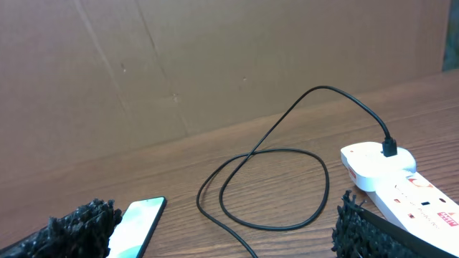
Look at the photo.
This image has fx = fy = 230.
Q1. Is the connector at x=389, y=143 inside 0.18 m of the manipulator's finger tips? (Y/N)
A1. N

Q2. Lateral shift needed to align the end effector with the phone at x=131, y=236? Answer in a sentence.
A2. With respect to the gripper tips, the lateral displacement of the phone at x=131, y=236 is 0.151 m left.

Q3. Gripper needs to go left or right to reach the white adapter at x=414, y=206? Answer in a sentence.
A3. To center on the white adapter at x=414, y=206, the arm must translate right.

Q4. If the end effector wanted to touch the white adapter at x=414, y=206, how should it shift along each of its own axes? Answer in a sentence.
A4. In the end effector's own frame, reaching the white adapter at x=414, y=206 takes a move of 0.202 m right, 0.110 m down and 0.122 m forward.

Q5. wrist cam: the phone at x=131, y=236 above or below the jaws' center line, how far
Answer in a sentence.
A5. In tool coordinates, the vertical delta from the gripper's pointing axis to the phone at x=131, y=236 is 0.233 m down.

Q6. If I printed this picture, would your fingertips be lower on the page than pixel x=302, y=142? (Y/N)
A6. Y.

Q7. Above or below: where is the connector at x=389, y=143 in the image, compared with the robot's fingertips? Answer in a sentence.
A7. In the image, the connector at x=389, y=143 is above the robot's fingertips.

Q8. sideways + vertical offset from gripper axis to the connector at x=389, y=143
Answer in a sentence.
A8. To line the gripper up with the connector at x=389, y=143 in its own frame, it should move 0.192 m right and 0.060 m down.

